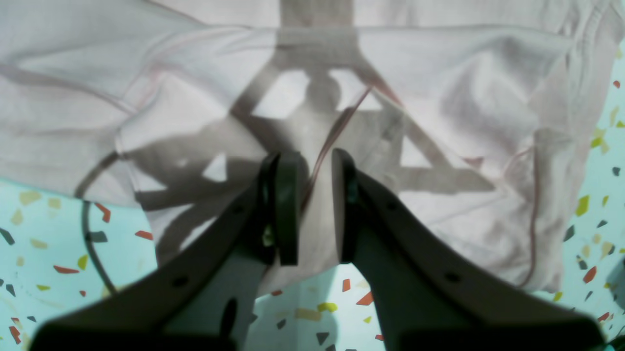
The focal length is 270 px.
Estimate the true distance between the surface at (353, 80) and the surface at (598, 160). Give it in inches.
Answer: Approx. 7 in
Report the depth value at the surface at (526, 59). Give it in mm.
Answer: Approx. 140 mm
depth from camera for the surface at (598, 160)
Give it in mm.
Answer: Approx. 168 mm
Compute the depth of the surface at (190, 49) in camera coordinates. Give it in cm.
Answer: Approx. 12 cm
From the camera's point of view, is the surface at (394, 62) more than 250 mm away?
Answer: No
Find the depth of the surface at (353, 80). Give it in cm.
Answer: Approx. 13 cm
